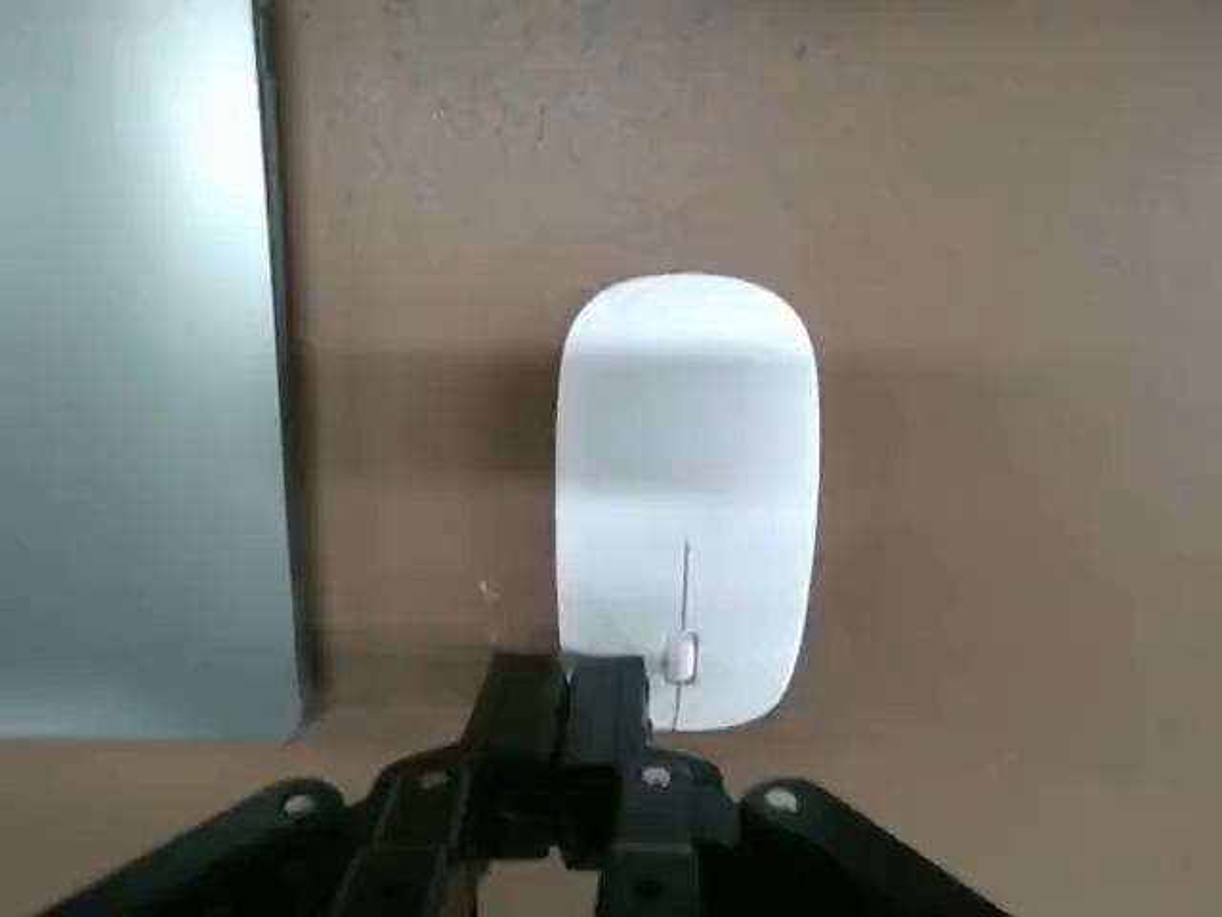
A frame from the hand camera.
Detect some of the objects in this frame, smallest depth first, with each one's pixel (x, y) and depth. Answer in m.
1. white computer mouse: [688, 430]; 0.166 m
2. silver laptop: [147, 591]; 0.177 m

